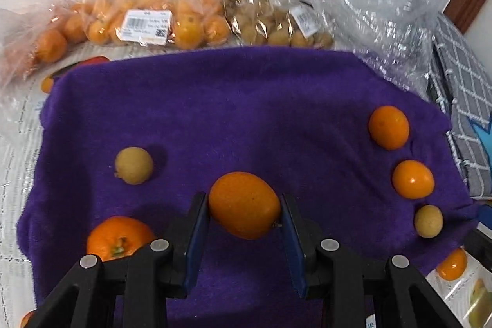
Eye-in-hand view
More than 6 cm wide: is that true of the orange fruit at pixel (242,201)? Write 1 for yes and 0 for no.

0

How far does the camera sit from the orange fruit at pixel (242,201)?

10.3 cm.

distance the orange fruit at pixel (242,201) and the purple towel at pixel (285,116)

11.2 cm.

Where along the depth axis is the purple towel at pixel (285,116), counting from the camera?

19.9 cm.

